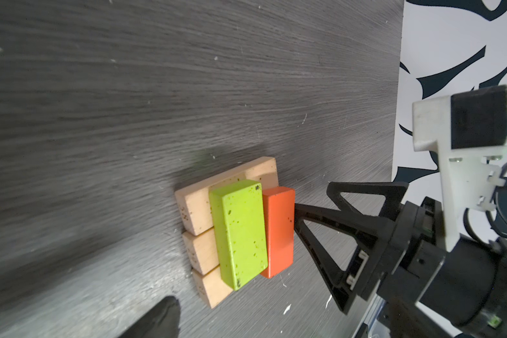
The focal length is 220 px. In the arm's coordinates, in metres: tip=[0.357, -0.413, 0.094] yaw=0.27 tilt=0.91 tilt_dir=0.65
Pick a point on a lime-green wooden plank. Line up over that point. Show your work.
Lime-green wooden plank: pixel (240, 234)
Spot straight below the gripper: (203, 262)
Gap right in the picture ~ 0.016 m
Gap up in the picture ~ 0.015 m
Picture right, in the arm's axes = (cos(yaw), sin(yaw)) = (cos(0.27), sin(0.27)) = (0.964, 0.267)
Picture up, in the arm's axes = (-sin(yaw), cos(yaw)) = (-0.267, 0.964)
Move = gap right * picture right + gap up * picture up = 0.016 * (0.964, 0.267) + 0.015 * (-0.267, 0.964) = (0.011, 0.019) m
New position = tip + move = (0.357, -0.413) + (0.011, 0.019) = (0.368, -0.394) m
Length of the move = sqrt(0.011**2 + 0.019**2) = 0.022 m
Lined up before moving (within 0.02 m)? 0.022 >= 0.02, so no
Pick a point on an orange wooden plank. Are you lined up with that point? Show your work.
Orange wooden plank: pixel (277, 231)
Spot straight below the gripper: (203, 262)
Gap right in the picture ~ 0.047 m
Gap up in the picture ~ 0.010 m
Picture right, in the arm's axes = (cos(yaw), sin(yaw)) = (cos(0.27), sin(0.27)) = (0.964, 0.267)
Picture up, in the arm's axes = (-sin(yaw), cos(yaw)) = (-0.267, 0.964)
Move = gap right * picture right + gap up * picture up = 0.047 * (0.964, 0.267) + 0.010 * (-0.267, 0.964) = (0.043, 0.022) m
New position = tip + move = (0.357, -0.413) + (0.043, 0.022) = (0.400, -0.391) m
Length of the move = sqrt(0.043**2 + 0.022**2) = 0.048 m
Lined up (within 0.02 m)? 0.048 >= 0.02, so no
